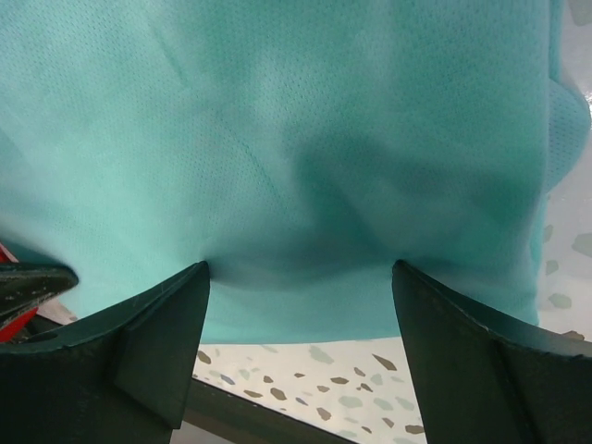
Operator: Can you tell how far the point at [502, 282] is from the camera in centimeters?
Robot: About 13.4 cm
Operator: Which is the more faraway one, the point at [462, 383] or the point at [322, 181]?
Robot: The point at [322, 181]
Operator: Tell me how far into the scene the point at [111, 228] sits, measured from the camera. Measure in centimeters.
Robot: About 15.5 cm
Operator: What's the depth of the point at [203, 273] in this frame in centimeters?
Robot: About 14.0 cm
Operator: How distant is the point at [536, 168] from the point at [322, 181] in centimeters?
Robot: About 6.6 cm
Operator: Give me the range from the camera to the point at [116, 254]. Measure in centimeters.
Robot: About 16.3 cm
